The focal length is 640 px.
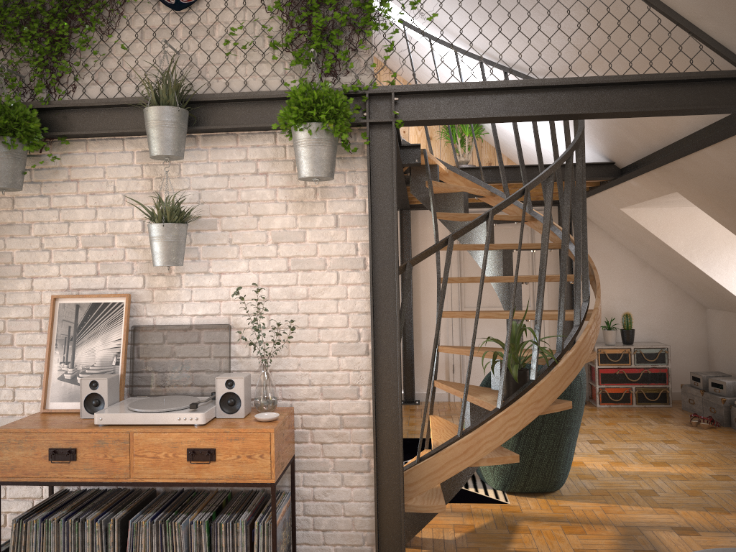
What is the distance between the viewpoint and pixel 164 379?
3207 mm

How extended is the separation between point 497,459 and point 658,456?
2859mm

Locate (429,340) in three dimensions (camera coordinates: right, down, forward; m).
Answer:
(0.76, 1.12, 7.83)

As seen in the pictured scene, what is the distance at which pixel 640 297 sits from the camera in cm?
764

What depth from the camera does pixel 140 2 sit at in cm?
329

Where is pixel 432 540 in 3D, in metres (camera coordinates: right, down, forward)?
(0.39, 1.75, 3.83)

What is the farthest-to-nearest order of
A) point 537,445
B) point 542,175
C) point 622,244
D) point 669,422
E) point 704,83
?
point 622,244, point 669,422, point 537,445, point 542,175, point 704,83

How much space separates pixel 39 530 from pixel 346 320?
165 cm

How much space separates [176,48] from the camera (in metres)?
3.29

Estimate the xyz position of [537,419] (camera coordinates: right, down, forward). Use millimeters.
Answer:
(1172, 1180, 4408)

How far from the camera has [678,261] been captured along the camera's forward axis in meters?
6.68

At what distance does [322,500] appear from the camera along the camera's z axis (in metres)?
3.16

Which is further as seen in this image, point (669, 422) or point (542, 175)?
point (669, 422)

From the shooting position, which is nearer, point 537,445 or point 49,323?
point 49,323

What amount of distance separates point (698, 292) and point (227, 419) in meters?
6.09

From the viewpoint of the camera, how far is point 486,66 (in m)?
5.50

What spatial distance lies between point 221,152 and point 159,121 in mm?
359

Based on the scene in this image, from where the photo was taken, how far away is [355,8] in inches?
127

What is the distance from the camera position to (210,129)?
3167mm

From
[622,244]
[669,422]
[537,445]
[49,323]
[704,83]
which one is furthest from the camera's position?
[622,244]

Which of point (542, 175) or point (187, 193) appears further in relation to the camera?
point (542, 175)

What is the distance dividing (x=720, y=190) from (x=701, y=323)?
3.71 metres

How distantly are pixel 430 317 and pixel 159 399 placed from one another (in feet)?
16.7
